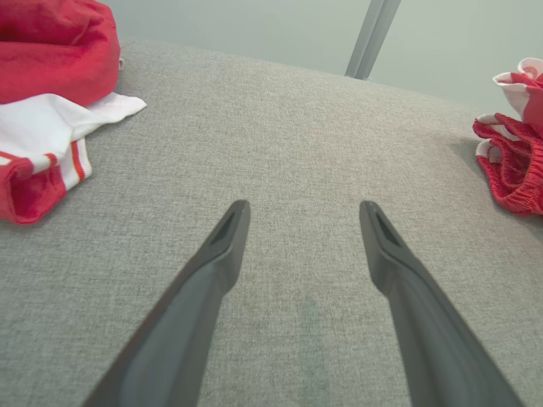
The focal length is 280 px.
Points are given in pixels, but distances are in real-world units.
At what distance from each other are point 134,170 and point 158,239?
50mm

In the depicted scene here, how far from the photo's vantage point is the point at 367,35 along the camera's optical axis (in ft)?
2.10

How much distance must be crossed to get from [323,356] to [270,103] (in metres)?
0.20

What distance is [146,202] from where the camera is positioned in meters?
0.16

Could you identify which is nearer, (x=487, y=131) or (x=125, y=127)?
(x=125, y=127)

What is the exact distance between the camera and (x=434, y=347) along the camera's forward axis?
0.193 ft

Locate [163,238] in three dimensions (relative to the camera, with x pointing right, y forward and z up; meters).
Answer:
(-0.055, 0.147, -0.018)

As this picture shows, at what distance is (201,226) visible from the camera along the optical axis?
154 mm

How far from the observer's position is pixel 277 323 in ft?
0.43

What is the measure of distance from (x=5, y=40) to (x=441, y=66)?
91.3 cm

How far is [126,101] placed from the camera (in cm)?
20.3

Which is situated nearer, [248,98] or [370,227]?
[370,227]

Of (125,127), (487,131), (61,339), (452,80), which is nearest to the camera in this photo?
(61,339)

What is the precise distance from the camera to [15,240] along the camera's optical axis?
134 mm

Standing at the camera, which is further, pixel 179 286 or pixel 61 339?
pixel 61 339

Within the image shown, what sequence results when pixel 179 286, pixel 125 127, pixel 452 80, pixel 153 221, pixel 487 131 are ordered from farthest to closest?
1. pixel 452 80
2. pixel 487 131
3. pixel 125 127
4. pixel 153 221
5. pixel 179 286

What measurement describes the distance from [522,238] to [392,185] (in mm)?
107

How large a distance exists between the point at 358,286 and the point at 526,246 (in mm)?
148

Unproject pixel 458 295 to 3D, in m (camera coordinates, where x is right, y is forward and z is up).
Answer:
(0.110, 0.153, -0.054)

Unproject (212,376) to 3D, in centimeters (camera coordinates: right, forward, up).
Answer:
(-2.4, 11.6, -7.1)

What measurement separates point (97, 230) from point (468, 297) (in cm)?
20.8

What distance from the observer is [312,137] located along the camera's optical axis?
0.729 feet

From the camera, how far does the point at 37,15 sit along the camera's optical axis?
0.15 meters
